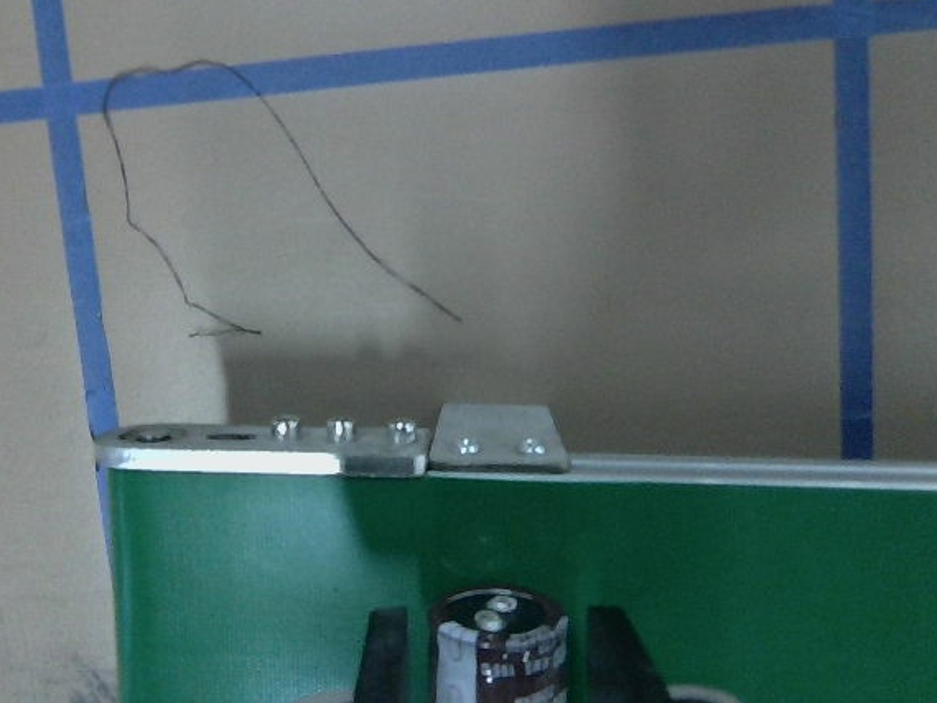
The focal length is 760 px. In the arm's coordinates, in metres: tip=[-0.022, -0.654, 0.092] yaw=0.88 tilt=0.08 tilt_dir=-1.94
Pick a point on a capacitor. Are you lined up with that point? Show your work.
Capacitor: at (501, 700)
Where the gripper would land: (494, 653)
Offset right in the image ≈ 0.001 m
Offset up in the image ≈ -0.003 m
Image right, in the arm's axes = (cos(yaw), sin(yaw)) = (cos(0.88), sin(0.88)) = (0.637, 0.771)
Image up, in the arm's axes = (-sin(yaw), cos(yaw)) = (-0.771, 0.637)
Move = offset right × image right + offset up × image up = 0.001 × (0.637, 0.771) + (-0.003) × (-0.771, 0.637) = (0.003, -0.001) m
Goal = tip + move = (-0.022, -0.654) + (0.003, -0.001) = (-0.019, -0.655) m
Length of the move = √(0.003² + (-0.001)²) = 0.003 m
Lined up (within 0.02 m)? 0.003 < 0.02, so yes
